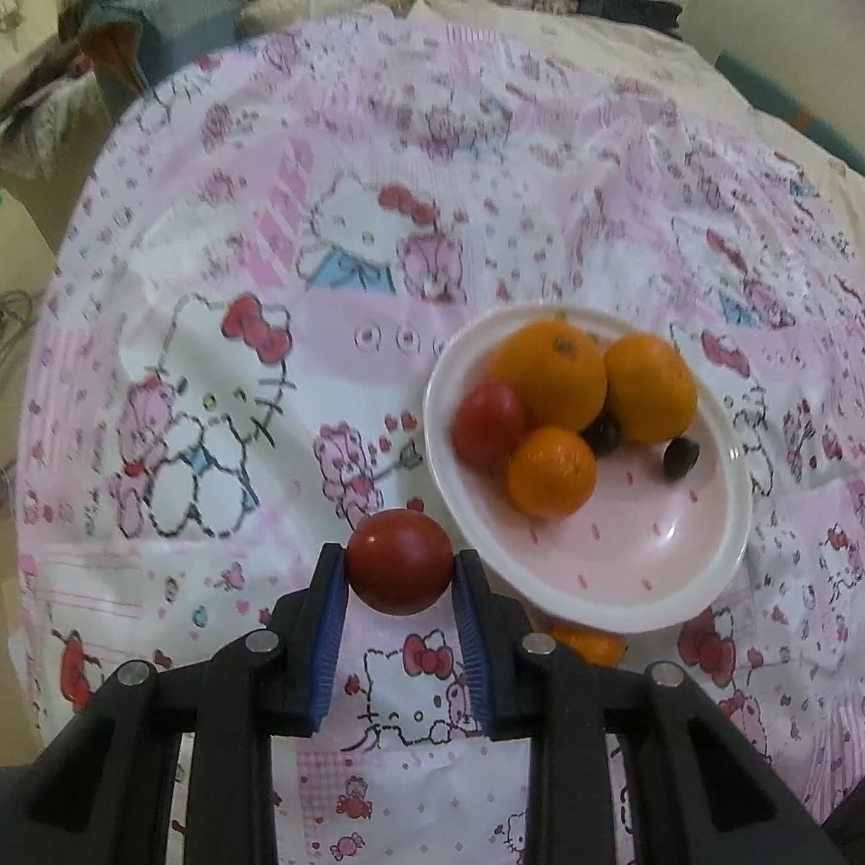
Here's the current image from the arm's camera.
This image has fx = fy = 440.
Suppose the pink Hello Kitty cloth located at [227, 395] moved straight down the image without any sideways drift. Would it end up in the right half of the frame?
no
Drag the white bowl located at [664, 606] horizontally toward the nearest side edge of the frame. Which of its sides is at the back, right or left?
left
Of the left or right border of the picture, which does the pink Hello Kitty cloth located at [227, 395] sit away from?
right
